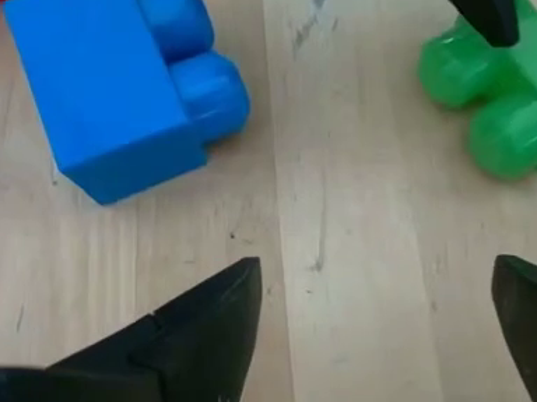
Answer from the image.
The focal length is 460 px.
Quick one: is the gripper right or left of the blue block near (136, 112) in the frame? Right
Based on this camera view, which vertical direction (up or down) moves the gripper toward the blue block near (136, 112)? Up
